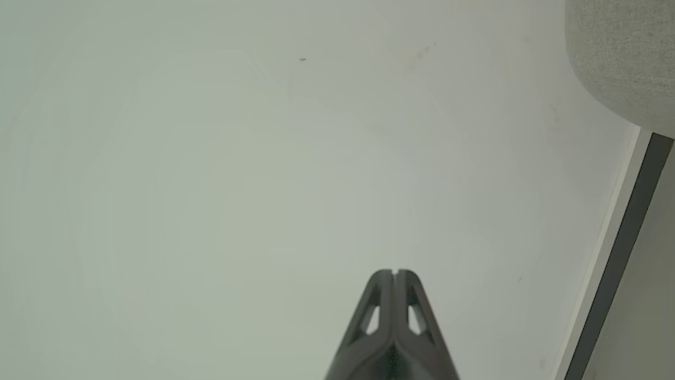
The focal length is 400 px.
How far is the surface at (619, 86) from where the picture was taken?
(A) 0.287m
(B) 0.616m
A

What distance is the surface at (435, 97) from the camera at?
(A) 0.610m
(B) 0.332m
A

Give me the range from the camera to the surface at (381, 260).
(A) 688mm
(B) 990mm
A

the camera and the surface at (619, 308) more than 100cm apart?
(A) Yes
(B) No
B

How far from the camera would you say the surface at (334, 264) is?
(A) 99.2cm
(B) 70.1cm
B

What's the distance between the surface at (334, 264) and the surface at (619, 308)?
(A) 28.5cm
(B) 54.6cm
B

